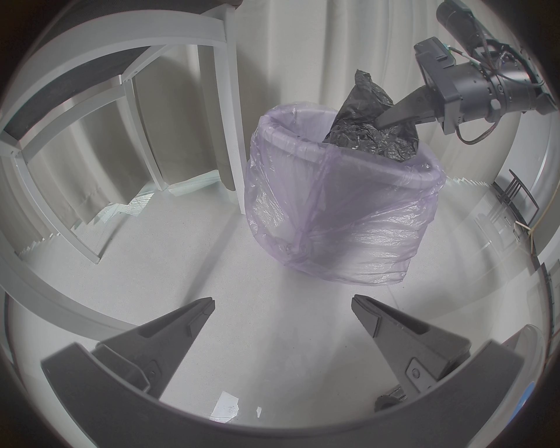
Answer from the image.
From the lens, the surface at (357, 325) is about 22.1cm away.
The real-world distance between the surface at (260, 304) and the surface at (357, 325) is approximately 17.8cm.
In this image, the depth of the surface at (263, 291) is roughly 26.2cm.
